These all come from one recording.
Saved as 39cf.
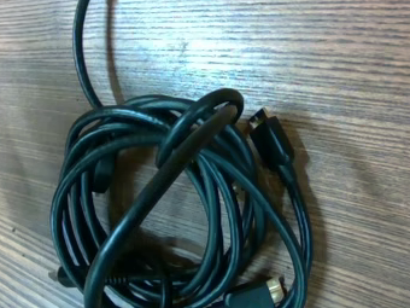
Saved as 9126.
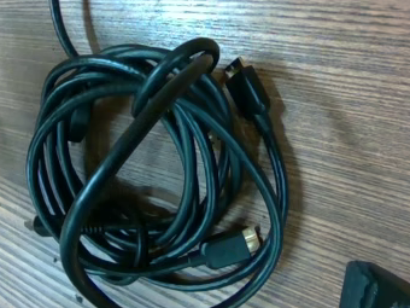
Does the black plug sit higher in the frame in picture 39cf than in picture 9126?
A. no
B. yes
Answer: A. no
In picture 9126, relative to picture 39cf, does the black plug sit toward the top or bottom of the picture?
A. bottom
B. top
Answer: B. top
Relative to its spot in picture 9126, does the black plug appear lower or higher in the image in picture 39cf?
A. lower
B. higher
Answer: A. lower
